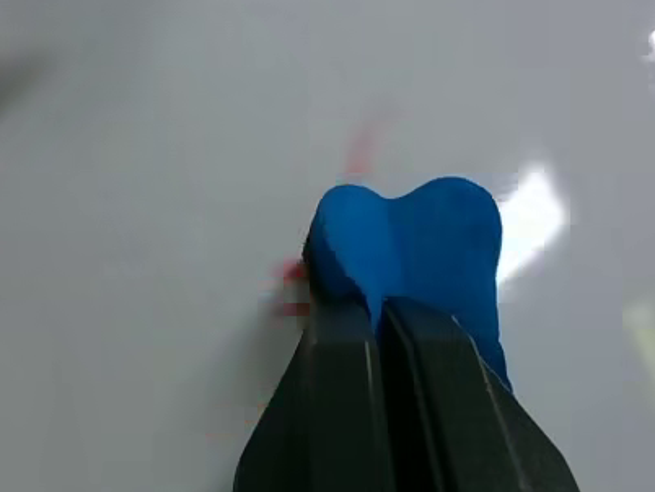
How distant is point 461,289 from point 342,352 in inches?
1.82

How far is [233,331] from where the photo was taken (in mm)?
126

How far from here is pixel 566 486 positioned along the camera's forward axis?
0.209 feet

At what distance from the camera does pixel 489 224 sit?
0.397 feet

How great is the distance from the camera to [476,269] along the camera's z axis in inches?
4.51

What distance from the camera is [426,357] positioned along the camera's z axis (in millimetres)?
72

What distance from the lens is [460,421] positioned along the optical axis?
0.065 meters

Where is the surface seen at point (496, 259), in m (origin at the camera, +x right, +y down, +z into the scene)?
(0.030, 0.003, 0.117)

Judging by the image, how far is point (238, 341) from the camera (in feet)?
0.412

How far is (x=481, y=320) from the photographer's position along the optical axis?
0.365ft

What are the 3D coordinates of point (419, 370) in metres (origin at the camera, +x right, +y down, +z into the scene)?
(0.010, 0.014, 0.071)

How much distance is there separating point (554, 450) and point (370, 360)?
2.1cm

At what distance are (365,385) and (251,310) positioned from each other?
0.064 metres

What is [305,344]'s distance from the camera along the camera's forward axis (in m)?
0.075

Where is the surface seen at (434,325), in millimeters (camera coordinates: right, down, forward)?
(13, 10, 78)
